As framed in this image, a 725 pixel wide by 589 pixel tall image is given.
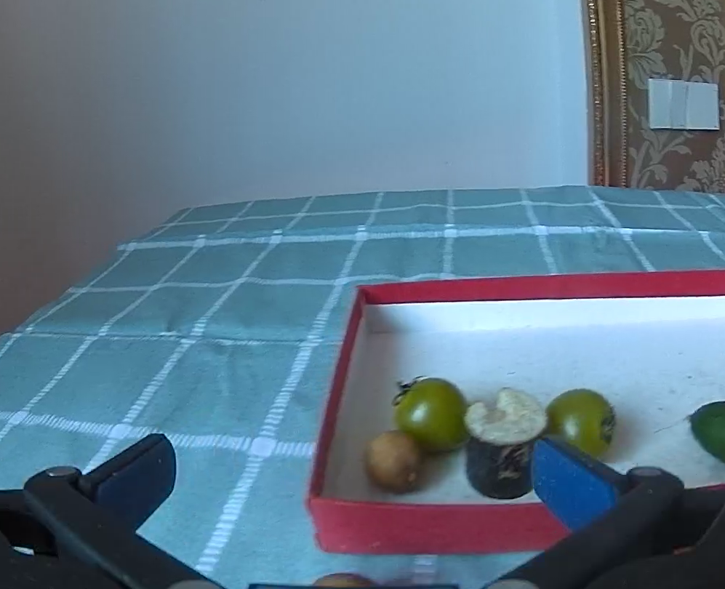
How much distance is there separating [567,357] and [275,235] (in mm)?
350

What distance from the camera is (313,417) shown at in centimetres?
28.6

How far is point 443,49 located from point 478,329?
0.62 m

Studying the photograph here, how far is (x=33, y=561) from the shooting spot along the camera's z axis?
0.190 feet

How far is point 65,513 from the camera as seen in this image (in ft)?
0.25

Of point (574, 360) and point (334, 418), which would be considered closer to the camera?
point (334, 418)

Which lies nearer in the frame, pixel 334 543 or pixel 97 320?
pixel 334 543

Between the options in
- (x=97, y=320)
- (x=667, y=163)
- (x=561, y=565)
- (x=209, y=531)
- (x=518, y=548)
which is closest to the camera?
(x=561, y=565)

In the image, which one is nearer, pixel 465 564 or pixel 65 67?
pixel 465 564

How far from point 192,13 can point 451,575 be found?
848 millimetres

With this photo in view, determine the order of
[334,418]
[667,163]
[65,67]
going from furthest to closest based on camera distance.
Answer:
[667,163] → [65,67] → [334,418]

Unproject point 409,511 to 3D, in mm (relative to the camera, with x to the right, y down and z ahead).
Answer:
(16, 75, 177)

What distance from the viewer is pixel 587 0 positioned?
0.72 metres

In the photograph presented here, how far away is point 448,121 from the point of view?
0.85m

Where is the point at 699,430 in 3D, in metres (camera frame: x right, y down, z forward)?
(0.161, 0.064, 0.216)

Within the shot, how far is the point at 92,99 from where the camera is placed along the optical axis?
30.65 inches

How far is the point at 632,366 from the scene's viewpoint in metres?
0.29

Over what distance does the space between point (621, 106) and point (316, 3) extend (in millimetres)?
523

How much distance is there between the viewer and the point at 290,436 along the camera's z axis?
0.27 m

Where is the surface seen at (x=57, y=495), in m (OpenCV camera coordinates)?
(-0.054, 0.036, 0.081)

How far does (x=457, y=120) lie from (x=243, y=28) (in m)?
0.38

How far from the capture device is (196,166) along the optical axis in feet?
2.77

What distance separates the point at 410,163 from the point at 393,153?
0.03 meters
